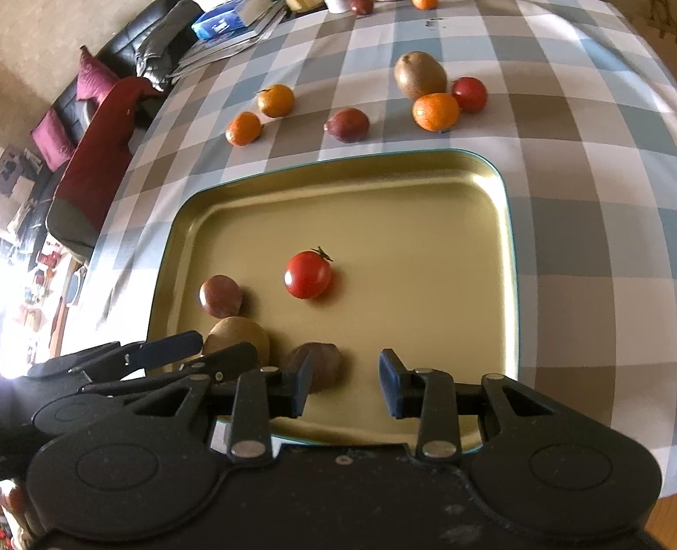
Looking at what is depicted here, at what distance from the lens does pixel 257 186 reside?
11.43 inches

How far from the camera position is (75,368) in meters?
0.145

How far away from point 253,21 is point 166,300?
57.8 cm

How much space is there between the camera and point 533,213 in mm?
211

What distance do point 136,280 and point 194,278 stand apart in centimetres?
11.9

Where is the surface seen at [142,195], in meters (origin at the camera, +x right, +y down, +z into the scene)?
(-0.304, -0.124, 0.425)

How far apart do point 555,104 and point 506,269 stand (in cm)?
19.2

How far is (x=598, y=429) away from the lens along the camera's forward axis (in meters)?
0.049

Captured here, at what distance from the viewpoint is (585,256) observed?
0.185m

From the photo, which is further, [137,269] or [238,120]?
[137,269]

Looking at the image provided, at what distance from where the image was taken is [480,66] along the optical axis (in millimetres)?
277

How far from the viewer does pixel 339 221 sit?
0.266m

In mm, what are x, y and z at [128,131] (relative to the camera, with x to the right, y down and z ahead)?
(-461, -314, 549)

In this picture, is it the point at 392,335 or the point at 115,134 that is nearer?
the point at 392,335

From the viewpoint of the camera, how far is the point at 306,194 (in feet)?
0.940

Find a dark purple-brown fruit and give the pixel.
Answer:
(316, 365)

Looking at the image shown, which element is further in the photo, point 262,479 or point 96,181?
point 96,181
